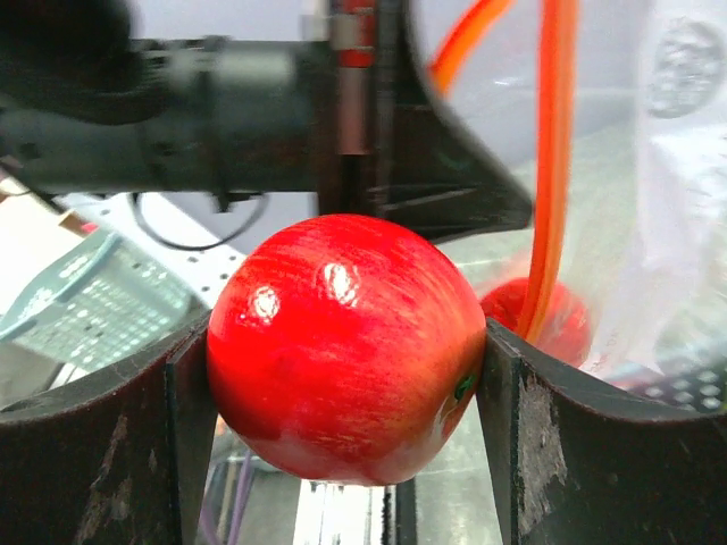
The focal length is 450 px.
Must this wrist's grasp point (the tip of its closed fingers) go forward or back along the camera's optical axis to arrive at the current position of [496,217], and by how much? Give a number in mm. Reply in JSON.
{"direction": "forward", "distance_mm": 51}

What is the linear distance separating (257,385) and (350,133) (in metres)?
0.087

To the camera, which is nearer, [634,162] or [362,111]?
[362,111]

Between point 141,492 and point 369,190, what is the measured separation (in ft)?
0.384

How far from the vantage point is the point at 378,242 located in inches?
4.54

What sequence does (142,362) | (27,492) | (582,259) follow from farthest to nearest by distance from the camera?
(582,259) > (142,362) > (27,492)

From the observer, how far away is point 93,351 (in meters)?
0.735

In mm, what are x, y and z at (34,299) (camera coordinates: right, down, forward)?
(-606, 54, 793)

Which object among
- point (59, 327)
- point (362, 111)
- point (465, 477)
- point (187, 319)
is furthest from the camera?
point (187, 319)

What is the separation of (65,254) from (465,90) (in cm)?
76.2

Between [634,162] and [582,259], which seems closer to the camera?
[582,259]

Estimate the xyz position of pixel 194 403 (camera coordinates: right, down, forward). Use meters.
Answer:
(-0.046, 0.035, 0.116)

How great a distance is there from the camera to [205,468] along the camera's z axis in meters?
0.123

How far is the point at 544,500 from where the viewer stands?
92mm

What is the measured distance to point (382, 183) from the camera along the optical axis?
0.167 m

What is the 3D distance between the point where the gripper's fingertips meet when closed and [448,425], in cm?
4.7

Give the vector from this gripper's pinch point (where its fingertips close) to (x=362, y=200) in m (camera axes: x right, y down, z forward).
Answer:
(0.000, -0.043, 0.020)

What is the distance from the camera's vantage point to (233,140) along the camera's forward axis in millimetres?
156

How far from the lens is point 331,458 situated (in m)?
0.105

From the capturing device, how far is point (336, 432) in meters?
0.101

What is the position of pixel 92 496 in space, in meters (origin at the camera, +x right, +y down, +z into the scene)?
(-0.046, 0.038, 0.073)

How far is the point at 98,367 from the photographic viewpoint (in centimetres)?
76.3

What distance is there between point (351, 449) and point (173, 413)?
0.042m

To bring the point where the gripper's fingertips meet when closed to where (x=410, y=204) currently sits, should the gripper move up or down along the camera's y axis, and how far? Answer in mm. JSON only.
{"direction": "up", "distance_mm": 43}

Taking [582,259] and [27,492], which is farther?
[582,259]

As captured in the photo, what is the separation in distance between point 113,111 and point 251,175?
0.048 meters

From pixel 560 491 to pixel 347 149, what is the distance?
116 millimetres
